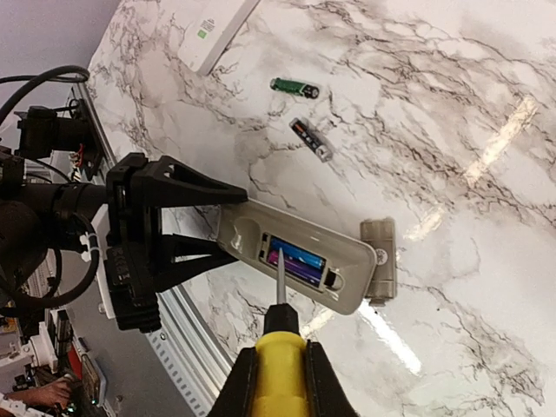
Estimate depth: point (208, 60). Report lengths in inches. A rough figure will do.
11 inches

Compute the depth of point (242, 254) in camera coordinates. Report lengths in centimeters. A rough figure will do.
23 centimeters

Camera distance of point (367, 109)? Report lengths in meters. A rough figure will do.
0.20 meters

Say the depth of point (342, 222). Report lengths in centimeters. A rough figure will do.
21 centimeters

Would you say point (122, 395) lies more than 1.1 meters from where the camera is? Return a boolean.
False

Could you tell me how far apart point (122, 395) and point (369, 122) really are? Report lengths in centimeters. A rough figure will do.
62 centimeters

